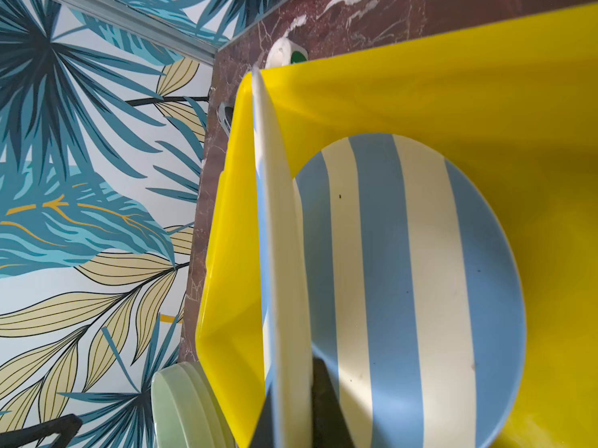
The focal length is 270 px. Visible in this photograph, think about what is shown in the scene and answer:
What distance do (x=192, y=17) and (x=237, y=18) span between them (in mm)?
92

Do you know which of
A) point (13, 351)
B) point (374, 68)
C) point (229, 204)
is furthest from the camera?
point (13, 351)

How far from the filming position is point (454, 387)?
136 millimetres

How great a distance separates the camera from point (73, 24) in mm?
468

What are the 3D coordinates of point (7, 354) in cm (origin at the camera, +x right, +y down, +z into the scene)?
(-53.1, 22.2, 49.9)

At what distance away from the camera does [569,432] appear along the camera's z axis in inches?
5.32

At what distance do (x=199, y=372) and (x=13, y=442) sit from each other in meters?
0.144

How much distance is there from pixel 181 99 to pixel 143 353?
0.560 m

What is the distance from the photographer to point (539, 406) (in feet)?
0.470

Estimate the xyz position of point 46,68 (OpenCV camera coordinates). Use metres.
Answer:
(-0.435, -0.251, 0.458)

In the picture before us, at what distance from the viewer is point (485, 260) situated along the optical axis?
126mm

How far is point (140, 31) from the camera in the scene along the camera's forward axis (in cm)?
51.8

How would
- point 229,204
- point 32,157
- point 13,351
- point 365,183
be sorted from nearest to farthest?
point 365,183 → point 229,204 → point 32,157 → point 13,351

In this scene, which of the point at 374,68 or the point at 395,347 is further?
the point at 395,347

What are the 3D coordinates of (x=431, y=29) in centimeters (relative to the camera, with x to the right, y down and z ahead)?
(10.0, -13.7, 20.1)

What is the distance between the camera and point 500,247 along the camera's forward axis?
0.120 m

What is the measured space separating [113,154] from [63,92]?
0.120 metres

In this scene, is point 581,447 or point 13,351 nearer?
point 581,447

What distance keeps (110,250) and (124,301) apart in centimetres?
11.3

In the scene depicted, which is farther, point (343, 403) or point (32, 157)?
point (32, 157)

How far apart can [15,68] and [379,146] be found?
0.611 meters

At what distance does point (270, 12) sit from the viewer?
38.6 centimetres

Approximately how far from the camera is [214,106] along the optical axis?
0.536 meters
